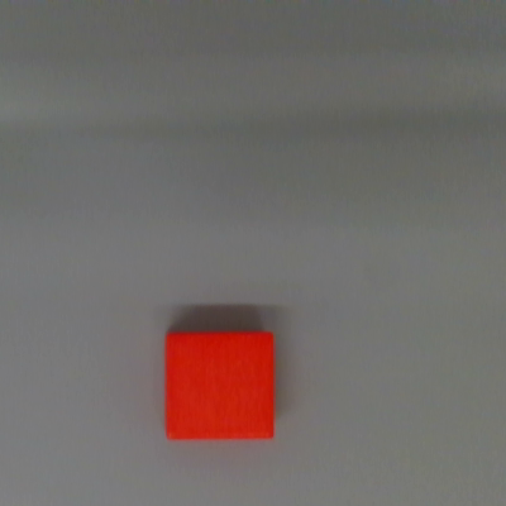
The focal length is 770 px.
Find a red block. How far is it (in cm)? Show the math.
Pixel: (218, 372)
Edges: (166, 385), (273, 385)
Size in pixels = 273 - 166 = 107 px
Real size ≈ 4.4 cm
Depth = focal length * real size / size in pixels = 770 * 4.4 / 107 = 31.7 cm
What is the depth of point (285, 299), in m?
0.339
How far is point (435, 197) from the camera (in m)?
0.341
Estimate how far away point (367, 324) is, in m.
0.339
